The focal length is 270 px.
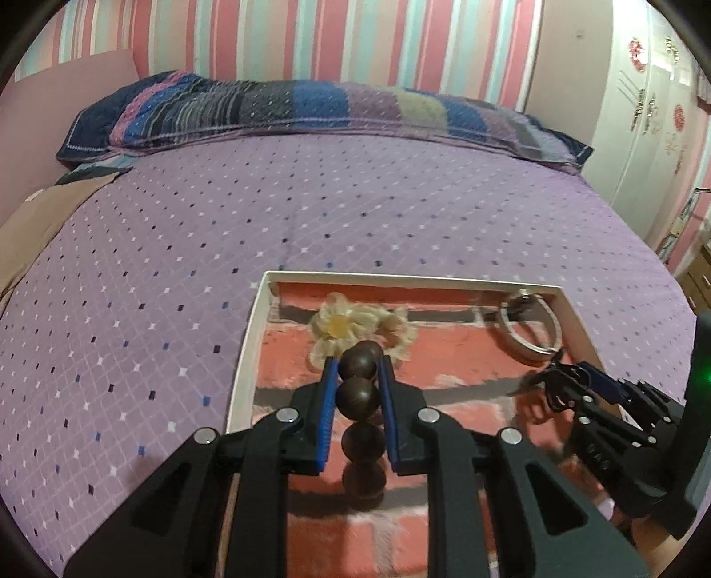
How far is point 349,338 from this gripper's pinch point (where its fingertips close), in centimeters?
8.4

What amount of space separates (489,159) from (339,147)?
1.578 ft

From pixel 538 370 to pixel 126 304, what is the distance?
0.446 m

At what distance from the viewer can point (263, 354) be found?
214 mm

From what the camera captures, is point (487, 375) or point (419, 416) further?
point (487, 375)

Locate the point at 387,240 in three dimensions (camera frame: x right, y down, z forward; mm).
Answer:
(39, -64, 336)

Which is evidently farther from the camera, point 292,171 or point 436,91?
point 436,91

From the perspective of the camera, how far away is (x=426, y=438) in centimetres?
6.6

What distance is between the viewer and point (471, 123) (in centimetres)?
75.8

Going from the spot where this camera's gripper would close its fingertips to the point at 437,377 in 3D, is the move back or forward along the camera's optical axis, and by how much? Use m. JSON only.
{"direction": "forward", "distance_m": 0.083}

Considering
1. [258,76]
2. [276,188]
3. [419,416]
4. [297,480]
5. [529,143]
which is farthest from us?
[258,76]

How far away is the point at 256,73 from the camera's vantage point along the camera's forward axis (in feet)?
3.224

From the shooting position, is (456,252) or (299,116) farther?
(299,116)

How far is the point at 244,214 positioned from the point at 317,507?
1.207 ft

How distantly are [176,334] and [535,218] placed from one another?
0.620 meters

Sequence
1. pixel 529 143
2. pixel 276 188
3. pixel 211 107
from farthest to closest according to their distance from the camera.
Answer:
pixel 529 143 > pixel 211 107 > pixel 276 188

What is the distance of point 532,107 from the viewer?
1.115 meters

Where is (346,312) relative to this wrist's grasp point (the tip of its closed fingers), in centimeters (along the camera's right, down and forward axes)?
(-0.7, -1.8, 8.9)

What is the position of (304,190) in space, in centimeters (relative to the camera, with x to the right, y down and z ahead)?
(-8.5, -16.7, 42.3)

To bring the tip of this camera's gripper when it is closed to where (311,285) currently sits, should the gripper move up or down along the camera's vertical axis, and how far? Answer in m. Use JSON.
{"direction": "up", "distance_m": 0.041}

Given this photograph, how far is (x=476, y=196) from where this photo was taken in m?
0.479

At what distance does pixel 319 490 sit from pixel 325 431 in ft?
0.393

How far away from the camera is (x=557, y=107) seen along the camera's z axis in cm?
92.2

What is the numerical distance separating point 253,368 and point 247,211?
0.874ft

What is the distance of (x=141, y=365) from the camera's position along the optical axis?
0.610 feet

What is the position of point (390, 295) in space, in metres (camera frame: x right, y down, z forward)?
(0.032, 0.004, 0.259)

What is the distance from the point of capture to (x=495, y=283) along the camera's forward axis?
0.846ft
